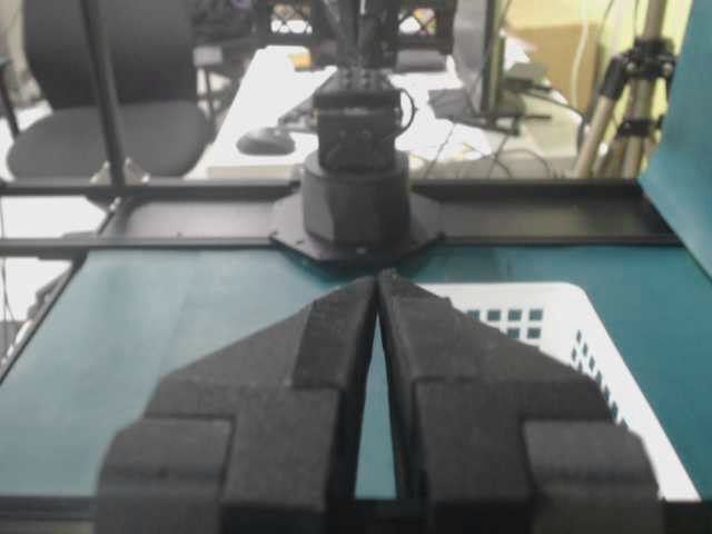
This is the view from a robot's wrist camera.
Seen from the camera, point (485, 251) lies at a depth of 0.81 m.
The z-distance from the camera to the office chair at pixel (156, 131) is 1.92 m.
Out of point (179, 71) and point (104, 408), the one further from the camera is point (179, 71).
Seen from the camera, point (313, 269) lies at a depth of 0.78 m.
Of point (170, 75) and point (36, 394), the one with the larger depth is point (170, 75).
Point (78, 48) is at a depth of 1.98 m.
